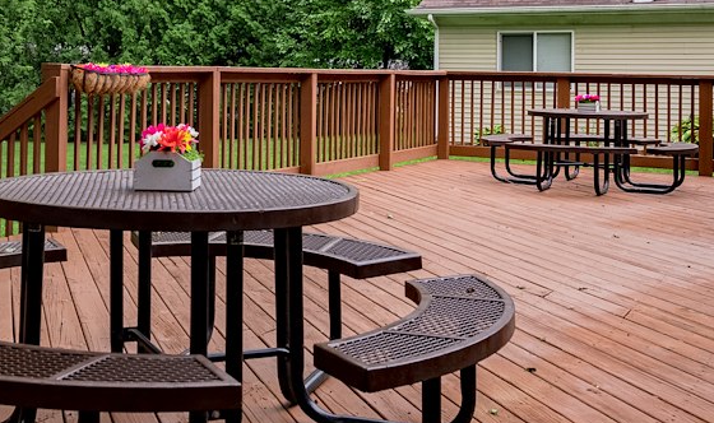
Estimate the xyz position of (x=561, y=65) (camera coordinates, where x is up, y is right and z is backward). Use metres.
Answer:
(2.25, 3.05, -13.23)

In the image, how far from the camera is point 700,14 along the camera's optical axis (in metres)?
12.3

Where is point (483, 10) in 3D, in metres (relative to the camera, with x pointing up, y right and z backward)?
(3.04, 1.87, -12.82)

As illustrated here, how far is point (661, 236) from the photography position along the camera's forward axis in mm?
5481

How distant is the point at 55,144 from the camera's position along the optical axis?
4474mm

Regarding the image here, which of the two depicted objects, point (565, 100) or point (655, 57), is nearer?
point (565, 100)

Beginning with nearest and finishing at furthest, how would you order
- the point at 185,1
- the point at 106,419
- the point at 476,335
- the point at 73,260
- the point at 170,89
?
the point at 476,335
the point at 106,419
the point at 73,260
the point at 170,89
the point at 185,1

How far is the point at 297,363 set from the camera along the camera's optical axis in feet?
7.14

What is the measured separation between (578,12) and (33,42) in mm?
11024

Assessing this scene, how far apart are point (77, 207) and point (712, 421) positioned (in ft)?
5.95

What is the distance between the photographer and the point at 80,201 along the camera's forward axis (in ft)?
6.22

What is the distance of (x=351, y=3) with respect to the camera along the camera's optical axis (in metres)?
15.4

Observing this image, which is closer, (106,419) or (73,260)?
(106,419)

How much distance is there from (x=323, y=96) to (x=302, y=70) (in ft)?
1.75

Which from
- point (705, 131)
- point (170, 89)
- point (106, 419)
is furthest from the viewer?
point (705, 131)

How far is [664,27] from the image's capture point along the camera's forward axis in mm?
12698

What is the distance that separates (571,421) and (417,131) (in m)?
7.42

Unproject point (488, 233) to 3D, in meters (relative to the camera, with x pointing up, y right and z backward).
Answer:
(-0.12, 0.78, -5.32)

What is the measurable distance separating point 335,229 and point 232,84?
178 centimetres

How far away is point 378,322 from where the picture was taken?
3.29 meters

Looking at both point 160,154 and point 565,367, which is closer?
point 160,154

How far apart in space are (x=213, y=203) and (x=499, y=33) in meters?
12.0

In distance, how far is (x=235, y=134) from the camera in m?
6.37
